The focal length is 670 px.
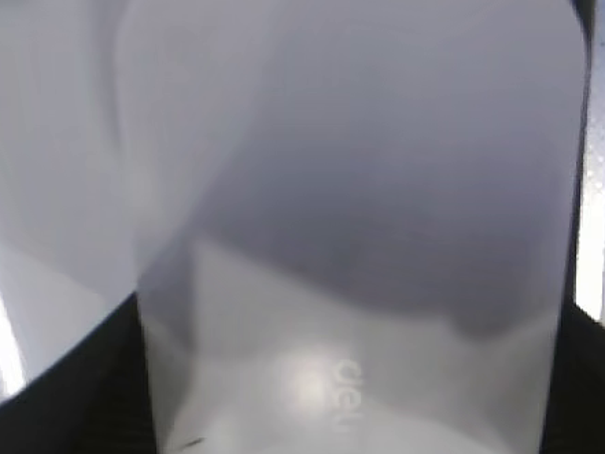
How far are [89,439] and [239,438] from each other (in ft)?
0.098

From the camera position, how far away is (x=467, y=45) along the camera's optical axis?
84 millimetres

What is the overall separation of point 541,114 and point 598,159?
0.151 feet

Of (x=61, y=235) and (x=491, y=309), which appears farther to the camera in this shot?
(x=61, y=235)

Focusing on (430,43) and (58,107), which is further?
(58,107)

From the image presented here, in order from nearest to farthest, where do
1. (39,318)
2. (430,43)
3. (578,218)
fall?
(430,43)
(578,218)
(39,318)

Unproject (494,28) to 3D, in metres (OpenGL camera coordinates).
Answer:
(0.025, 0.025, -0.083)

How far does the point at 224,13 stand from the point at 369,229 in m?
0.035

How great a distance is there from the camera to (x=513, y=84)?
8.6cm

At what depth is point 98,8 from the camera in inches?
4.80

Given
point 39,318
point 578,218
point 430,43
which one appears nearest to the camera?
point 430,43

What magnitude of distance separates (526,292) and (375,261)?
22 millimetres

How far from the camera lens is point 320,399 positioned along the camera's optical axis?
0.104 metres

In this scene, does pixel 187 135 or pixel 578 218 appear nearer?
pixel 187 135

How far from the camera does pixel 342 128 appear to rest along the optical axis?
89mm

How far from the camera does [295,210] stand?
94 millimetres

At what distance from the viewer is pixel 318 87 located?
0.088 m

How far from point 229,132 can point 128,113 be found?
1.4 cm

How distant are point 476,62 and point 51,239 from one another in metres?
0.100

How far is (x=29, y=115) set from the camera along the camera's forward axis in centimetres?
13.4

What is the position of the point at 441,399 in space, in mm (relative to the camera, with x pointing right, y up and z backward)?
(21, -26, -102)

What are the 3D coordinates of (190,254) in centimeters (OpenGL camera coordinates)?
(-1.6, -0.4, -9.7)

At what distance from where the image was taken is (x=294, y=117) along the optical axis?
0.089m
